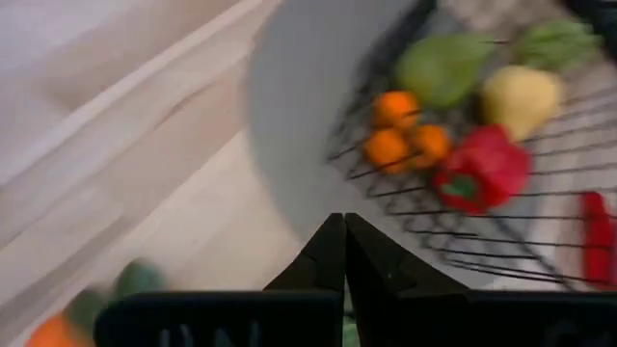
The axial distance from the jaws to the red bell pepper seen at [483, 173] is 16.7 centimetres.
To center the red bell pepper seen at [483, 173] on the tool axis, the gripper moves 14.5 centimetres to the right and 3.8 centimetres down.
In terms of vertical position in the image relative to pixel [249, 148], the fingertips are further down.
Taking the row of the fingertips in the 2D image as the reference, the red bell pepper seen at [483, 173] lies above it.
